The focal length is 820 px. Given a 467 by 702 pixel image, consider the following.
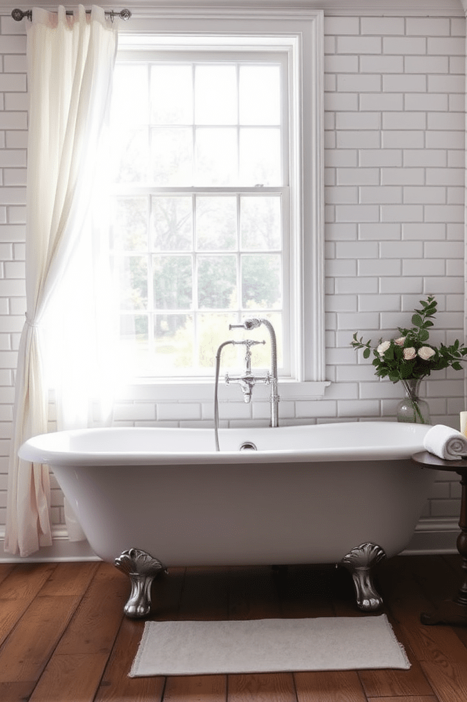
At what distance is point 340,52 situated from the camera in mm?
4207

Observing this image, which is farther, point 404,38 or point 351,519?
point 404,38

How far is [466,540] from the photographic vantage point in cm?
311

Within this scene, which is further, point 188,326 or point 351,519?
point 188,326

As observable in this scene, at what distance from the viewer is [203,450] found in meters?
4.04

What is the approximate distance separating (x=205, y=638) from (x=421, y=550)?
1.55 m

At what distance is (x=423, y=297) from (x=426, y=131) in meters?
0.84

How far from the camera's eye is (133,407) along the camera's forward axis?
4245mm

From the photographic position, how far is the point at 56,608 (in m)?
3.50

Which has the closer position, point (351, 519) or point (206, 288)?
point (351, 519)

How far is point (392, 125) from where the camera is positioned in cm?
420

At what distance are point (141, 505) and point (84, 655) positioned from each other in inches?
23.7

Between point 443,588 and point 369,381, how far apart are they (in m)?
1.13

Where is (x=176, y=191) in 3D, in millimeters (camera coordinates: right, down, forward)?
(-296, -830, 4358)

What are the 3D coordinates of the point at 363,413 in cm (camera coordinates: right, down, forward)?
(68, 33, 423)

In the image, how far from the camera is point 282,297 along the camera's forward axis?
4343 millimetres

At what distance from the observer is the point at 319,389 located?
4.20m

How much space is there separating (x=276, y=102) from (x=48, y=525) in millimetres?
2478

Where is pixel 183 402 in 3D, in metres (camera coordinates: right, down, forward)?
(-0.26, 0.27, 4.23)

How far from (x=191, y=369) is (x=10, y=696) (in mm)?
2057

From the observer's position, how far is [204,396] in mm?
4218
